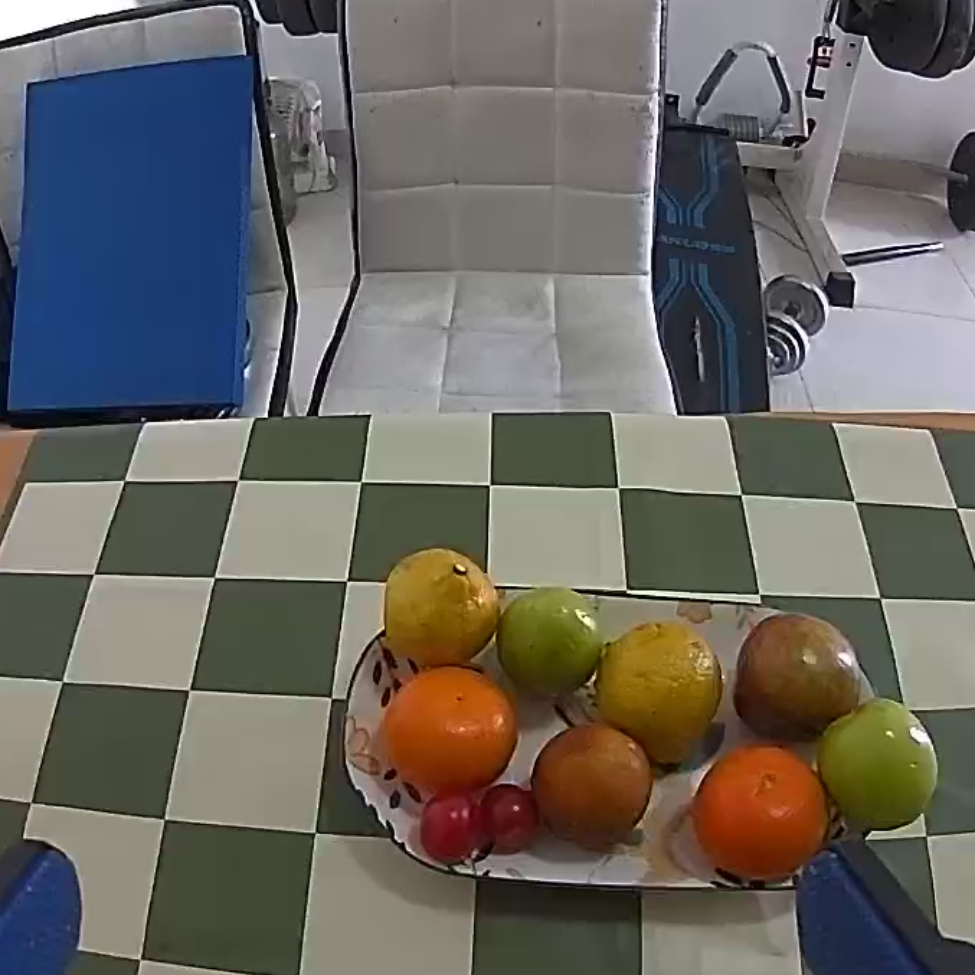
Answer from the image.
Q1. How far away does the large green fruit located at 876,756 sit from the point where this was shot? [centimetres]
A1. Approximately 35.2 cm.

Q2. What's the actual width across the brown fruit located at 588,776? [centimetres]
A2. Approximately 5.3 cm.

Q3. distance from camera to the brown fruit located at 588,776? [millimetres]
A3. Approximately 374 mm.

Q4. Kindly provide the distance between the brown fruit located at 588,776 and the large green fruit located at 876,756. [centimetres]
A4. Approximately 13.1 cm.

